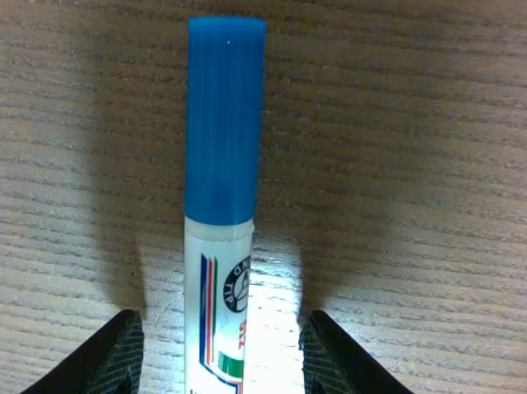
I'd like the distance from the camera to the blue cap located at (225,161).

7 cm

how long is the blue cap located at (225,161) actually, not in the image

4 cm

